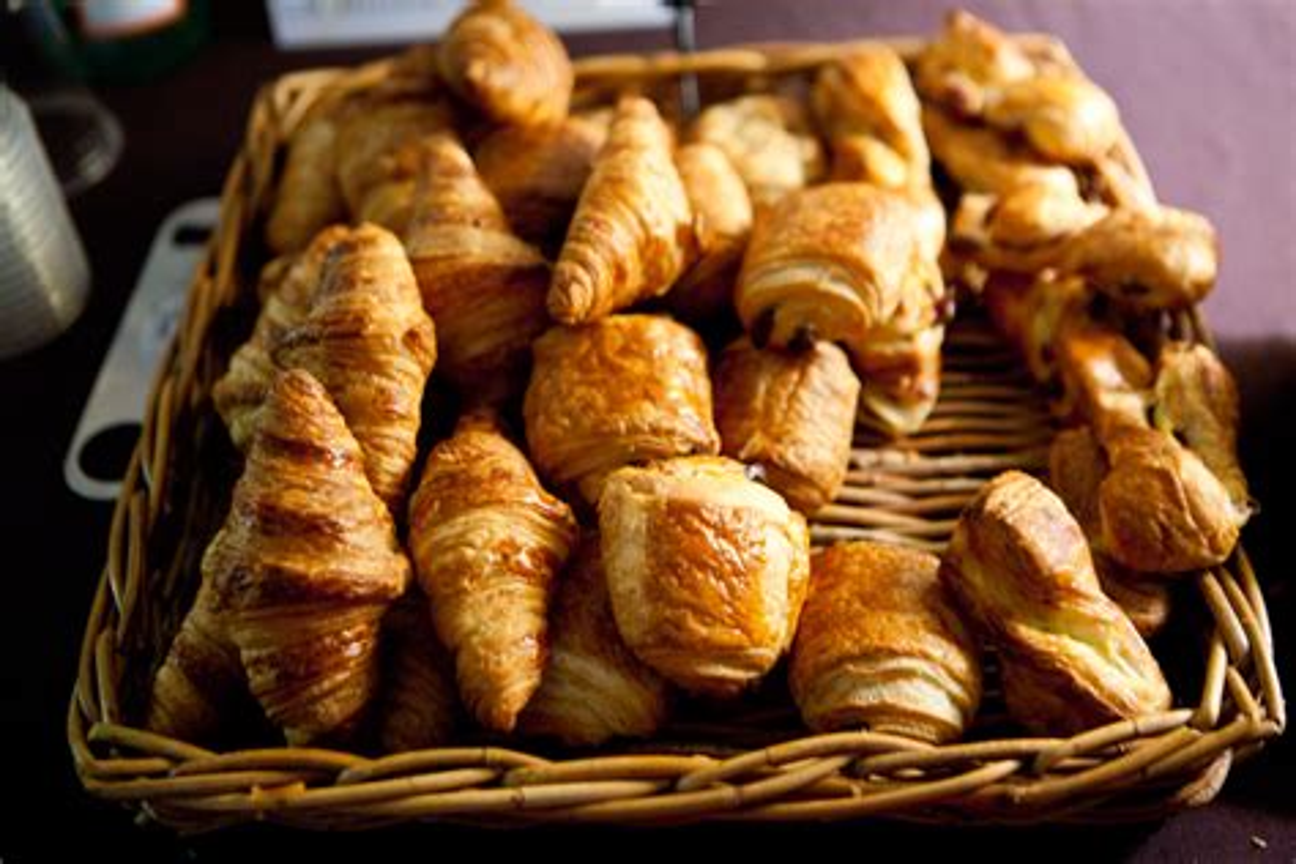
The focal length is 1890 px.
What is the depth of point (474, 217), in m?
0.677
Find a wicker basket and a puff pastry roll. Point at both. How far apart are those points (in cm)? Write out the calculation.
Wicker basket: pixel (701, 742), depth ≈ 62.3 cm
Puff pastry roll: pixel (304, 567), depth ≈ 57.8 cm
Gap in the image plane ≈ 13.7 cm
Depth gap = 62.3 - 57.8 = 4.5 cm
Total distance = √(gap in the image plane² + depth gap²) = √(13.7² + 4.5²) = 14.4 cm
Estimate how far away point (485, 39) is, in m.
0.742
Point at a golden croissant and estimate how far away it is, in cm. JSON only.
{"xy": [490, 564], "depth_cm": 59.5}
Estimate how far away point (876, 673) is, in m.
0.590
